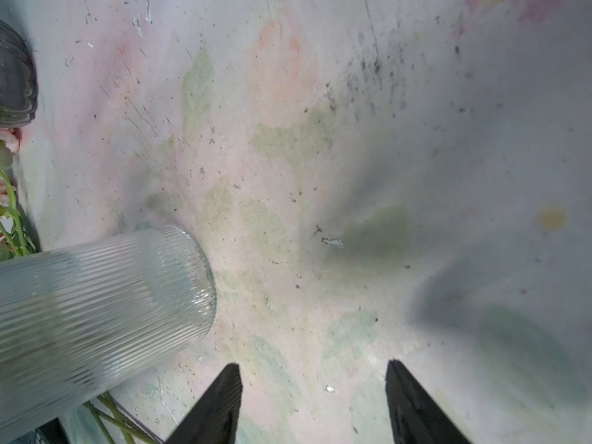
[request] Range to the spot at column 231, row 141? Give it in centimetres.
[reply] Roughly 15.2 cm.
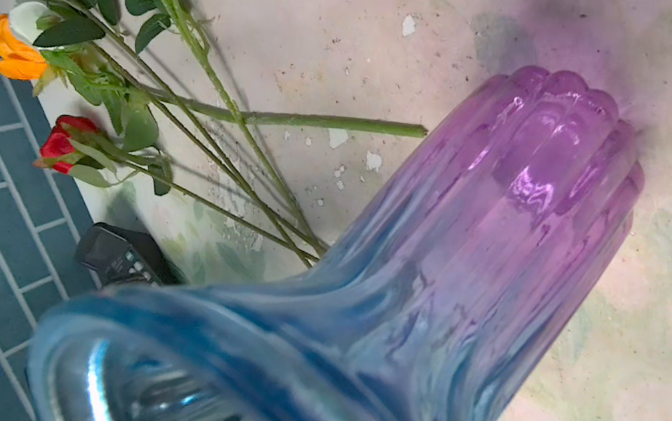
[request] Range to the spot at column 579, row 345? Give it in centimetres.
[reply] Roughly 26.7 cm.
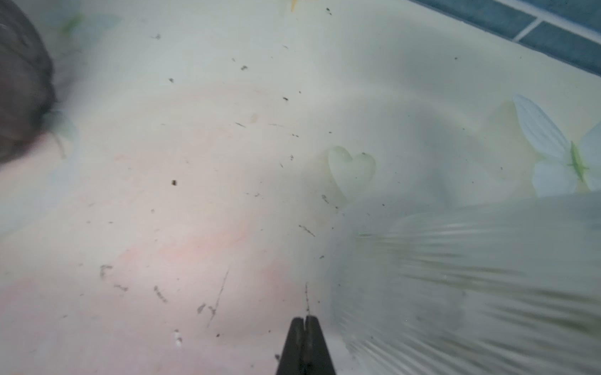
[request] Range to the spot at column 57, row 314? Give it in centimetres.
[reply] Roughly 11.6 cm.
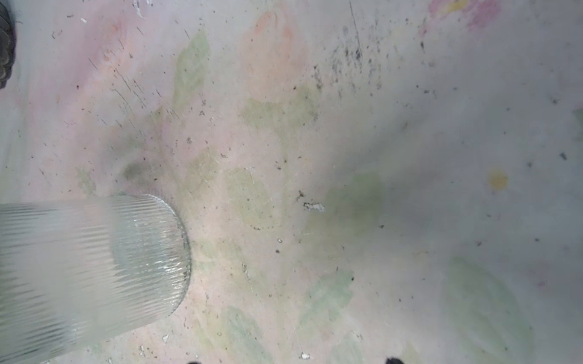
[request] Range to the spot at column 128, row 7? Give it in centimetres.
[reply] Roughly 23.1 cm.
